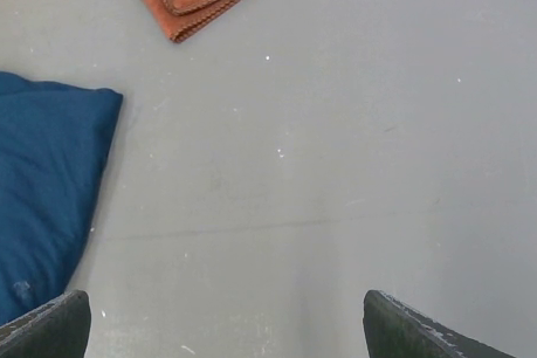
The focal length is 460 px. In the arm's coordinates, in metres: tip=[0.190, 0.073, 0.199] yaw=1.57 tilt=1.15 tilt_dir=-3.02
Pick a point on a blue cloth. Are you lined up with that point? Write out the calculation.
Blue cloth: at (15, 158)
Going straight down, the gripper lands at: (299, 333)
Error right in the image ≈ -0.227 m
Error up in the image ≈ 0.145 m
Image right, in the arm's axes = (cos(yaw), sin(yaw)) = (cos(1.57), sin(1.57)) = (0.001, 1.000)
Image up, in the arm's axes = (-sin(yaw), cos(yaw)) = (-1.000, 0.001)
Move = error right × image right + error up × image up = -0.227 × (0.001, 1.000) + 0.145 × (-1.000, 0.001) = (-0.145, -0.227) m
Target = tip + move = (0.190, 0.073) + (-0.145, -0.227) = (0.045, -0.154) m
Distance to move = √((-0.145)² + (-0.227)²) = 0.269 m
Lined up (within 0.02 m)? 0.269 ≥ 0.02, so no
